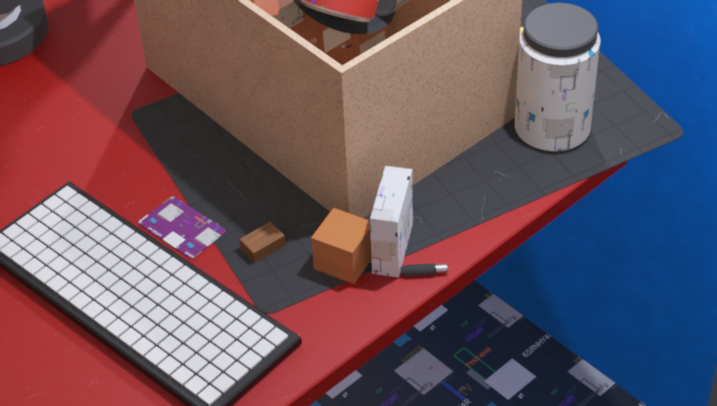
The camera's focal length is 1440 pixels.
**Depth estimate for the spot at pixel [576, 276], please. I need it in feet.**
about 7.8 ft

**Give an estimate of the distance between the spot at pixel [576, 276] and the jar at [556, 76]. I need it in feet.**
about 2.9 ft

**Is the card at [182, 227] less than 2 ft from the camera? Reply YES or NO.**
NO

**If you measured straight from the card at [182, 227] to the box at [391, 221] with a ruler, what would you get, in feet?**
about 0.8 ft

**Between the spot at pixel [222, 42] and the keyboard at [143, 299], how far is it, in feet?**
about 1.0 ft

**Tell me the distance from the camera to the spot at pixel [285, 148]. I need it in feet.**
about 5.3 ft

